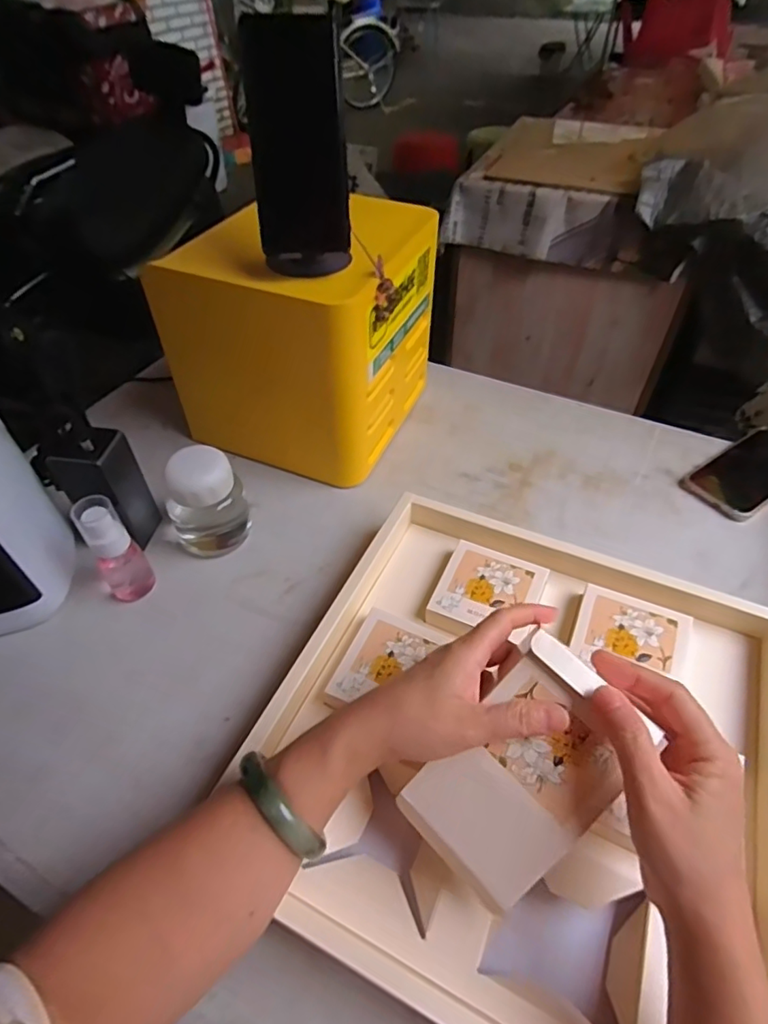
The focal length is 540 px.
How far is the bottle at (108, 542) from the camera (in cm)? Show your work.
Edge pixels: (86, 497), (139, 599)
Real size: about 10.5 cm
Apparent size = sqrt((139 - 86)^2 + (599 - 497)^2) = 115 px
Distance = focal length * real size / apparent size = 540 * 10.5 / 115 = 49.3 cm
